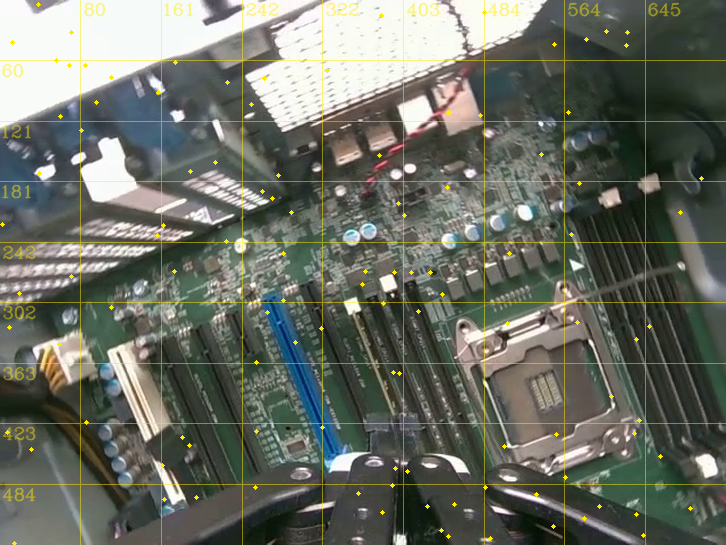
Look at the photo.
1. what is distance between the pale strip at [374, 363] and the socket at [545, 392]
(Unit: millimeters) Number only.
92
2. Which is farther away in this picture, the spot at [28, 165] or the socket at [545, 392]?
socket at [545, 392]
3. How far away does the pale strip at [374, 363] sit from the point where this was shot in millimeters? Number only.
236
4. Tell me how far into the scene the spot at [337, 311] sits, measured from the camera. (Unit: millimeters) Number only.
236
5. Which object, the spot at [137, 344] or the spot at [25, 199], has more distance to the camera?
spot at [137, 344]
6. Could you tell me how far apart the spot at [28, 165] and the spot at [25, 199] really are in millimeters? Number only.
9
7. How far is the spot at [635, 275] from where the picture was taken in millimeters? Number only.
232
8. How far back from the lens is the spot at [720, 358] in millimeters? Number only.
233
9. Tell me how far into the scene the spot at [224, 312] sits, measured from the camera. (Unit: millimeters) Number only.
238
